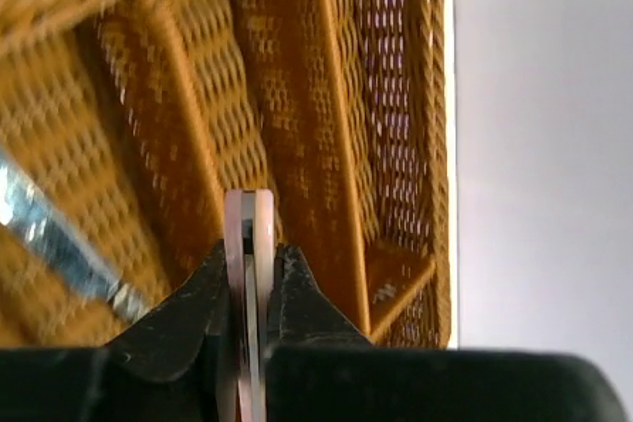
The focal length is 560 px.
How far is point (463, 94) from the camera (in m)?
0.505
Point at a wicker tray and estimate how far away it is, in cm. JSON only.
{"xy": [249, 44], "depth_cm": 28.3}
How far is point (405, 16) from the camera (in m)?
0.328
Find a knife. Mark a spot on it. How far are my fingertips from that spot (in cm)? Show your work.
Where the fingertips would meet: at (260, 255), depth ≈ 14.9 cm
Knife: at (9, 193), depth ≈ 21.4 cm
Forward = object depth − fingertip depth = 21.4 − 14.9 = 6.5 cm
Right of the fingertips ≈ -9.9 cm
Down from the fingertips ≈ -1.6 cm
Straight-line distance = √(forward² + right² + down²) = √(6.5² + (-9.9)² + (-1.6)²) = 12.0 cm
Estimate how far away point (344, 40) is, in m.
0.347
